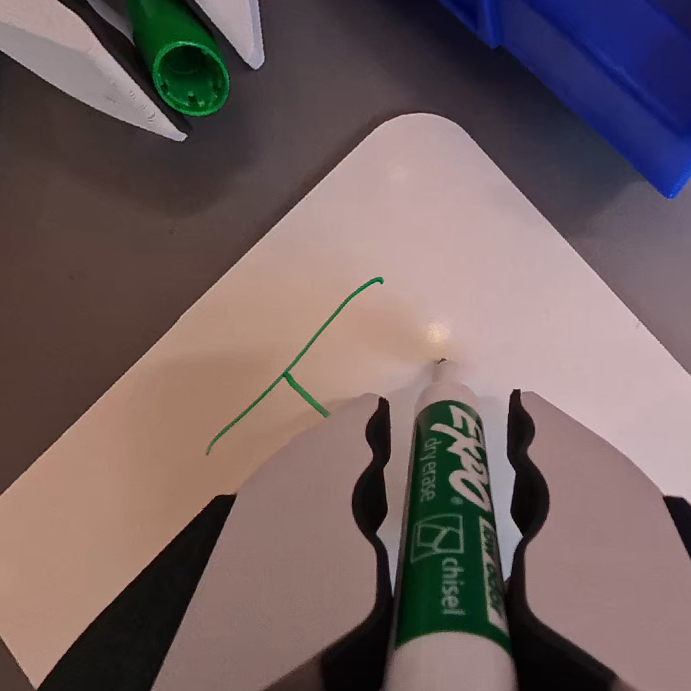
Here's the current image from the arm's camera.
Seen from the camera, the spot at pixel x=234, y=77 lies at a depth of 21.0 cm.
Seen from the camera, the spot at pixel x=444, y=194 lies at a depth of 17.4 cm.
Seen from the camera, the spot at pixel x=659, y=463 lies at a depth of 13.6 cm.
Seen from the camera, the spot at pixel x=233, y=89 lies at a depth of 20.9 cm.
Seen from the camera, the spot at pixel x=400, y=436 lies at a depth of 16.5 cm.
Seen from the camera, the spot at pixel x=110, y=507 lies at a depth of 19.7 cm.
